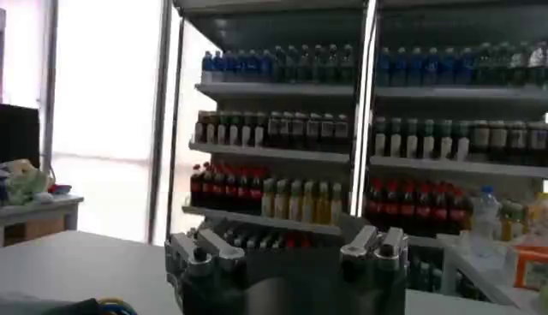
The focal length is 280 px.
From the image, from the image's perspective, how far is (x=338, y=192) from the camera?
1420 mm

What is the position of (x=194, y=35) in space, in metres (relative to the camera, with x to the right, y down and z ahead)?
(-0.671, -1.035, 2.294)

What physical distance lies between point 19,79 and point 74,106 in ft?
1.960

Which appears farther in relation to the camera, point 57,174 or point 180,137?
point 57,174

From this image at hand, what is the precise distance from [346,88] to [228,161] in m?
0.907

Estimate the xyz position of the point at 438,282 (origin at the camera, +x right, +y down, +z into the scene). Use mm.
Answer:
(734, 545, 1276)

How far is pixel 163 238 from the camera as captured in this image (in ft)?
7.769

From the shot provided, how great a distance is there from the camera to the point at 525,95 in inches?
48.99

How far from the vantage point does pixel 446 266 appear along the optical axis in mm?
1118

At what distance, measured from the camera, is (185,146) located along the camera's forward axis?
7.602ft

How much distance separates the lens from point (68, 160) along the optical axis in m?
2.663

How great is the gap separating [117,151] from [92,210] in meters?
0.617

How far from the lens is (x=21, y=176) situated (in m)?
1.195

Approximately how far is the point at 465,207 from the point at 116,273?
4.565ft

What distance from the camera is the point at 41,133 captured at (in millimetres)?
2696

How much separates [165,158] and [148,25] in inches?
46.04

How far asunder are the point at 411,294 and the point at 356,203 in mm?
667

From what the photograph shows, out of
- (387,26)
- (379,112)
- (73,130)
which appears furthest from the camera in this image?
(73,130)

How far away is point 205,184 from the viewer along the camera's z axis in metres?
1.586

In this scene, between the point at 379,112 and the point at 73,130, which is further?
the point at 73,130

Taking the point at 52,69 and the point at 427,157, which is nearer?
the point at 427,157

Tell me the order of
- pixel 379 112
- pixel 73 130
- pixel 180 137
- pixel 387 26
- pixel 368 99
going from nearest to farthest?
pixel 368 99, pixel 387 26, pixel 379 112, pixel 180 137, pixel 73 130

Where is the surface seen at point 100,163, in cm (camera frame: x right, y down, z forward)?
(-161.5, 0.9, 257.2)
